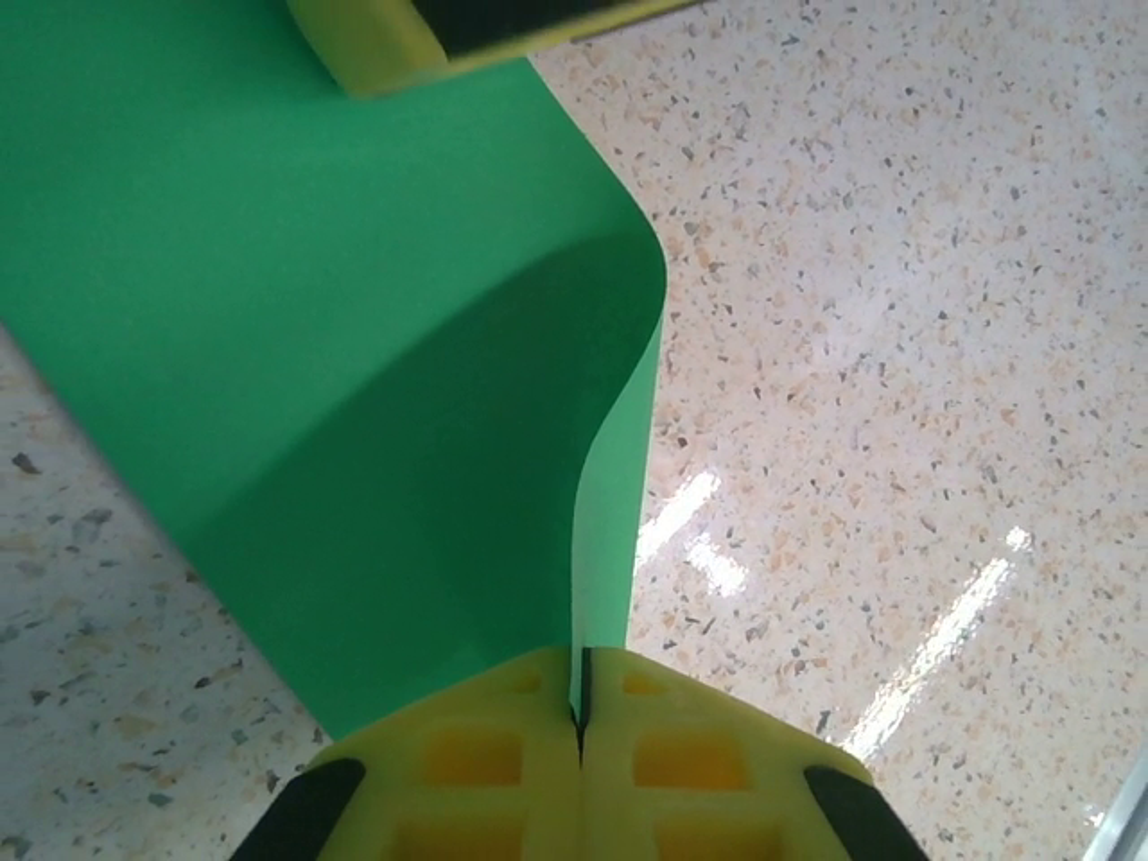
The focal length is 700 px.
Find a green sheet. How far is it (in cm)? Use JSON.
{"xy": [348, 330], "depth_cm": 11.6}
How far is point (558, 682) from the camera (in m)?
0.079
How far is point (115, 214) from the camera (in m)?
0.102
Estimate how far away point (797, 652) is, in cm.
15.3
